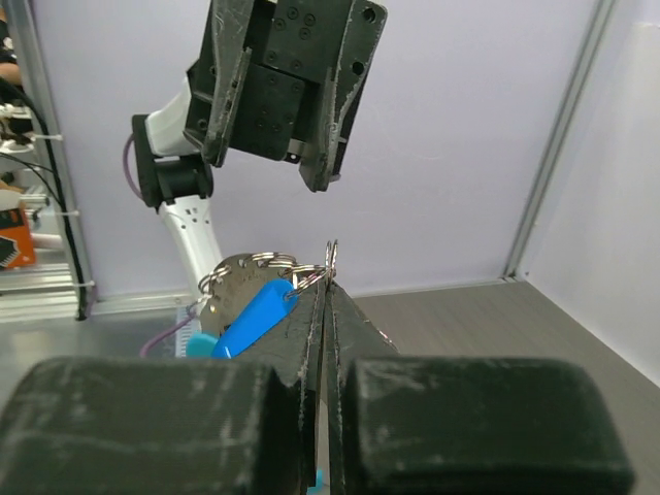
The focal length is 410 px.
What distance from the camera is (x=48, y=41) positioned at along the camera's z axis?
586 millimetres

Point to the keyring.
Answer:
(261, 264)

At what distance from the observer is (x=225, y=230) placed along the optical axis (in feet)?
2.688

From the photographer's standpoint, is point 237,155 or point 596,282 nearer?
point 237,155

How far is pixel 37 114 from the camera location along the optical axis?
61.3 cm

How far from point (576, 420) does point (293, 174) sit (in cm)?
79.0

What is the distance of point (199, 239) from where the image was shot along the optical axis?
0.548 meters

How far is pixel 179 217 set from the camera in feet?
1.780

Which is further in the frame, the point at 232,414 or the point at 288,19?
the point at 288,19

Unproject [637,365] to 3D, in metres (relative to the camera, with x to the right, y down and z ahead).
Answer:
(0.599, 0.232, 0.781)

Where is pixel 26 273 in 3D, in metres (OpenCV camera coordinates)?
(-0.659, 0.058, 0.862)

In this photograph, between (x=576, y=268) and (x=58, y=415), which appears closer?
(x=58, y=415)

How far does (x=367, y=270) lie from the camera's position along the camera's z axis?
3.196ft

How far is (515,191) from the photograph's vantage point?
3.213 feet

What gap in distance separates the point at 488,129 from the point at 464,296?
378mm

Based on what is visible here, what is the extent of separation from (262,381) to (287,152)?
220 millimetres

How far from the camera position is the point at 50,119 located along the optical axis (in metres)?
0.622

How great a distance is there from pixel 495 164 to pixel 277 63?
2.656ft
